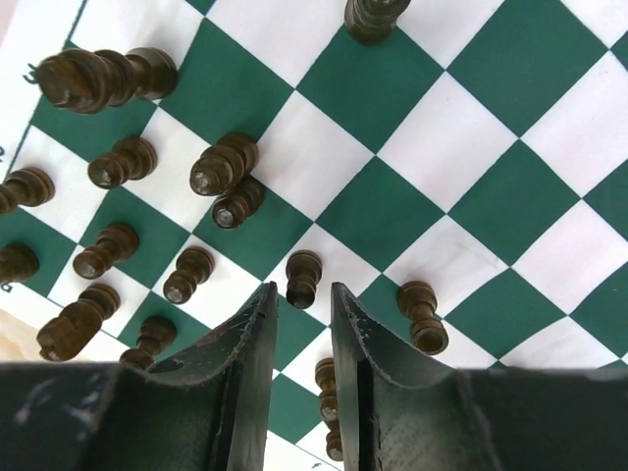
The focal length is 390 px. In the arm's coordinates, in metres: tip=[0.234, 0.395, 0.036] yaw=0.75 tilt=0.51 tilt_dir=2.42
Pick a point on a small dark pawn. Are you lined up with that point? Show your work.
Small dark pawn: at (194, 262)
Going straight down, the gripper lands at: (304, 290)
Offset right in the image ≈ -0.045 m
Offset up in the image ≈ 0.006 m
Image right, in the arm's axes = (cos(yaw), sin(yaw)) = (cos(0.75), sin(0.75)) = (0.732, 0.682)
Image up, in the arm's axes = (-sin(yaw), cos(yaw)) = (-0.682, 0.732)
Move = offset right × image right + offset up × image up = -0.045 × (0.732, 0.682) + 0.006 × (-0.682, 0.732) = (-0.037, -0.026) m
Goal = tip + move = (0.234, 0.395) + (-0.037, -0.026) = (0.197, 0.369) m
Length of the move = √((-0.037)² + (-0.026)²) = 0.045 m
Lined up (within 0.02 m)? 0.045 ≥ 0.02, so no
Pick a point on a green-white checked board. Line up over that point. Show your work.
Green-white checked board: at (449, 156)
Going straight down, the gripper lands at: (304, 290)
Offset right in the image ≈ 0.053 m
Offset up in the image ≈ 0.050 m
Image right, in the arm's axes = (cos(yaw), sin(yaw)) = (cos(0.75), sin(0.75)) = (0.732, 0.682)
Image up, in the arm's axes = (-sin(yaw), cos(yaw)) = (-0.682, 0.732)
Move = offset right × image right + offset up × image up = 0.053 × (0.732, 0.682) + 0.050 × (-0.682, 0.732) = (0.005, 0.073) m
Goal = tip + move = (0.234, 0.395) + (0.005, 0.073) = (0.239, 0.468) m
Length of the move = √(0.005² + 0.073²) = 0.073 m
Already lined up (within 0.02 m)? 0.073 ≥ 0.02, so no
